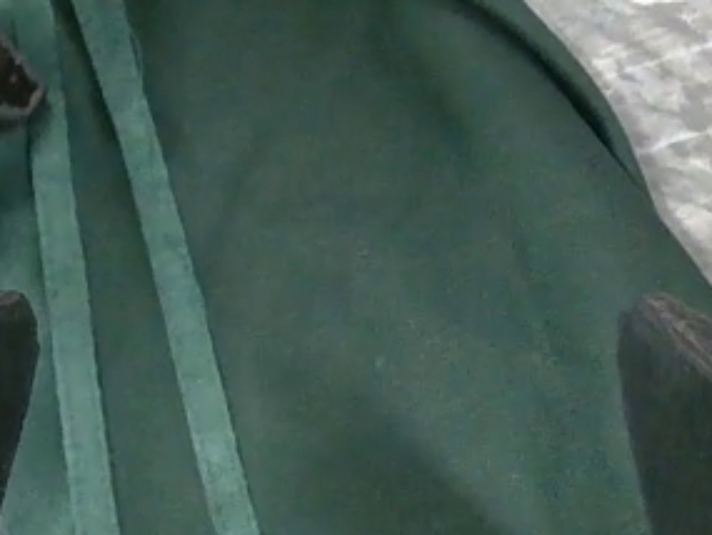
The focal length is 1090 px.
From the lens, the surface at (76, 386) is about 21.6 cm away.
Seen from the camera, the surface at (493, 348) lies at a depth of 21.0 cm.
Straight-line distance, the surface at (540, 473) to the surface at (448, 298): 3.8 cm.
By my estimate, the surface at (540, 473) is 20.0 cm from the camera.
Measured from the camera, the surface at (261, 296) is 22.1 cm away.
A straight line from the surface at (293, 113) to the surface at (261, 296) would be 4.2 cm long.
